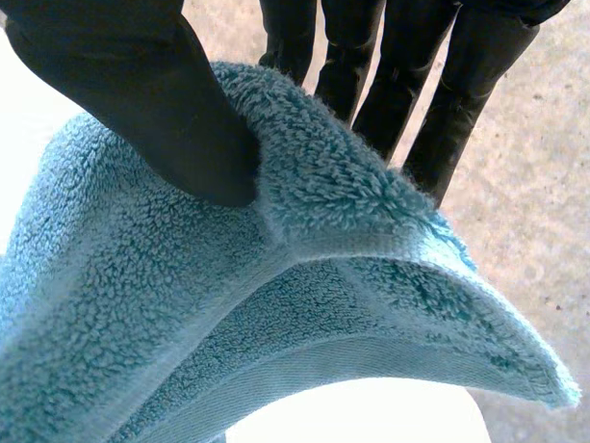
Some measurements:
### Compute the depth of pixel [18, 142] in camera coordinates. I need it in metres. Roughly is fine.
Close to 0.51 metres.

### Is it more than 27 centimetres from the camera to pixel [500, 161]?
Yep.

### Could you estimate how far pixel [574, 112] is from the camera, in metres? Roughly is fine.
Its depth is about 0.56 metres.

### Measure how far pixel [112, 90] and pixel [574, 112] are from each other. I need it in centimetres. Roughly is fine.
Just about 68 centimetres.

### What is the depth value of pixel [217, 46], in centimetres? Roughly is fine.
The depth is 68 centimetres.

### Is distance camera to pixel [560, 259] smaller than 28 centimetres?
Nope.

